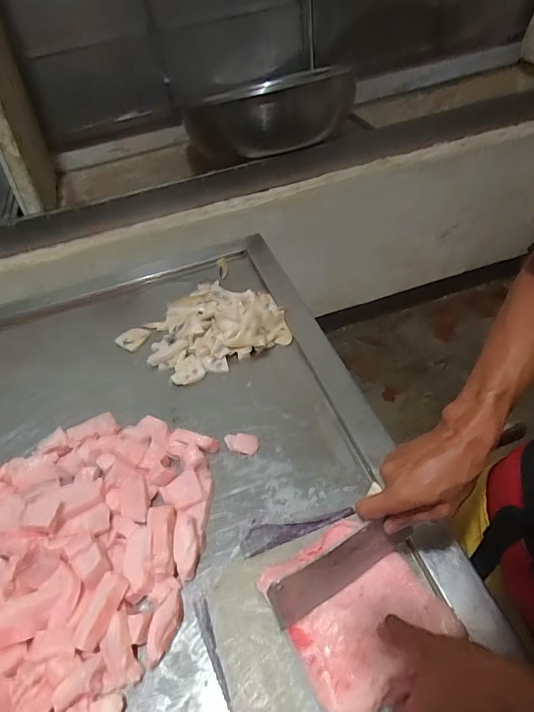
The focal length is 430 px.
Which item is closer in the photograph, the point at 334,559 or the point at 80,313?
the point at 334,559

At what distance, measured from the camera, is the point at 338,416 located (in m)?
0.672

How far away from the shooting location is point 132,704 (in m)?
0.467

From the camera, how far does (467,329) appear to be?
188.7cm

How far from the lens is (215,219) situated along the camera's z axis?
1435 mm

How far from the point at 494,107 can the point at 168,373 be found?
1603 millimetres

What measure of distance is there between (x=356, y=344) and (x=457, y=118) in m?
0.924

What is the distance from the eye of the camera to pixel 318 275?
175.1 cm

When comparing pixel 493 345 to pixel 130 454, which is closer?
pixel 493 345

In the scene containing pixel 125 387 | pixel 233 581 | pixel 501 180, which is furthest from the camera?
pixel 501 180

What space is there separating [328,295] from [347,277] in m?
0.110

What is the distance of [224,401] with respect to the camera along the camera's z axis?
737 millimetres

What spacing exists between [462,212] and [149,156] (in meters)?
1.360

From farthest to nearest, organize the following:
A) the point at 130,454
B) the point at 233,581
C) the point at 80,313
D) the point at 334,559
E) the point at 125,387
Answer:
1. the point at 80,313
2. the point at 125,387
3. the point at 130,454
4. the point at 233,581
5. the point at 334,559

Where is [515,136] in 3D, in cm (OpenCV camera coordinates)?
(92.6, -81.8, 159.6)

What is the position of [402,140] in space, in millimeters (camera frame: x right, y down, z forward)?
(473, -752, 1501)

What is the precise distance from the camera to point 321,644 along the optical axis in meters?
0.441

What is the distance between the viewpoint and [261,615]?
496 mm

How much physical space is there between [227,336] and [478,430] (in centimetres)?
48.3

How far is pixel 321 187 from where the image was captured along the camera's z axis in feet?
4.733

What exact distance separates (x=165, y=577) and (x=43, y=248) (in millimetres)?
1168

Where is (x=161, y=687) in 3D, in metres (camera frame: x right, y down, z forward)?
(-0.115, 0.360, 0.476)

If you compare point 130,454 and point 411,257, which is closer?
point 130,454
